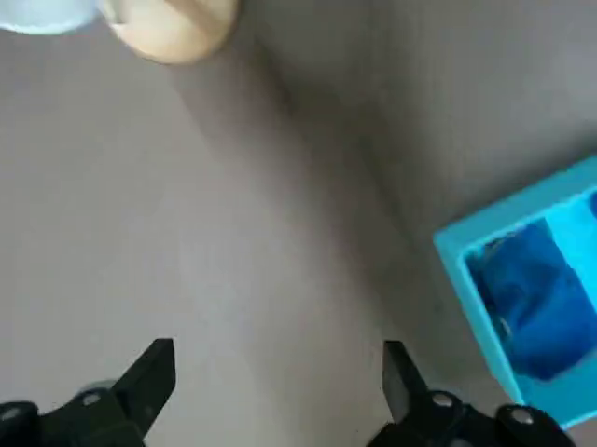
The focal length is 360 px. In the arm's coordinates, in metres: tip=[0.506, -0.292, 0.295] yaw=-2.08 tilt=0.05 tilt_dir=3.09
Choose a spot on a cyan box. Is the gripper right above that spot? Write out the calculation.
Cyan box: at (569, 396)
Where the gripper would land: (291, 227)
Offset right in the image ~ 0.326 m
Offset up in the image ~ -0.194 m
Image right, in the arm's axes = (cos(yaw), sin(yaw)) = (cos(-2.08), sin(-2.08)) = (-0.487, -0.873)
Image up, in the arm's axes = (-sin(yaw), cos(yaw)) = (0.873, -0.487)
Move = offset right * image right + offset up * image up = 0.326 * (-0.487, -0.873) + (-0.194) * (0.873, -0.487) = (-0.328, -0.190) m
Goal = tip + move = (0.506, -0.292) + (-0.328, -0.190) = (0.178, -0.482) m
Distance to move = sqrt((-0.328)**2 + (-0.190)**2) = 0.379 m
Lined up (within 0.02 m)? 0.379 >= 0.02, so no
